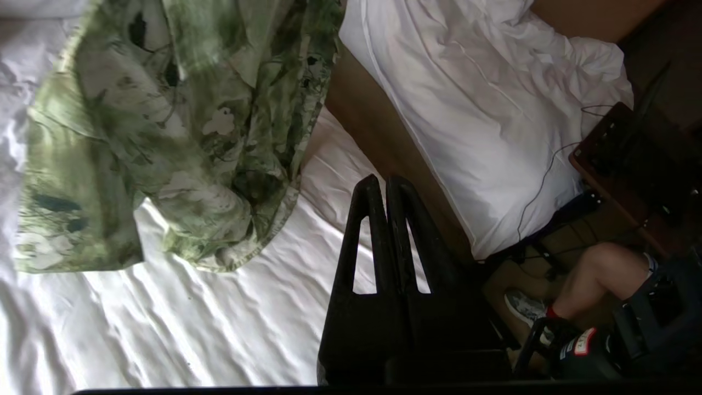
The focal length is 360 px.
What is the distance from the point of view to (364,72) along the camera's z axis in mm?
1551

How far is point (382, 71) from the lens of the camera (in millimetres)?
1379

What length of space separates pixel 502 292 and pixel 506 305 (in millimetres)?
65

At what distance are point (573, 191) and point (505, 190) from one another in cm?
24.4

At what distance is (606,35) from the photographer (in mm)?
1634

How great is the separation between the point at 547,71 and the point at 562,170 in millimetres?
488

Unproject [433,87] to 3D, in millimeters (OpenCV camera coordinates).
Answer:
(292, -408, 1245)

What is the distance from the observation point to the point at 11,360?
1.502 ft

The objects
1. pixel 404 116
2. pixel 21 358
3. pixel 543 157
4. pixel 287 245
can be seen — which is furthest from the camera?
pixel 404 116

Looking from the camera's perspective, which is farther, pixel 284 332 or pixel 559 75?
pixel 559 75

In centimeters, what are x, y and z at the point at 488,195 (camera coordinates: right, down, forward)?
(48.7, -2.7, 124.7)

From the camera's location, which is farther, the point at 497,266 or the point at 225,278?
the point at 497,266

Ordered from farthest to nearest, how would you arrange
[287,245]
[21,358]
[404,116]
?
[404,116] > [287,245] > [21,358]

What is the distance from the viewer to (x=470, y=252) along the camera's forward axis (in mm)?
1422

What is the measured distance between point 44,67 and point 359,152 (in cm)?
66.6

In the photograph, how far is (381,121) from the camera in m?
1.600

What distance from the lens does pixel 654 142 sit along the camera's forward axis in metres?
1.068

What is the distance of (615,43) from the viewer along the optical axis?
1620mm

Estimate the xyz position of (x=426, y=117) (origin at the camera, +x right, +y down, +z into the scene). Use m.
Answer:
(0.280, -0.314, 1.298)

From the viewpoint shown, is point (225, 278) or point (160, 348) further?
point (225, 278)

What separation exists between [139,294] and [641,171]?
4.128 feet

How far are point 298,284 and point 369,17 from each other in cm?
112.8

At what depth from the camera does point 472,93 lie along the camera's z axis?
1.218m
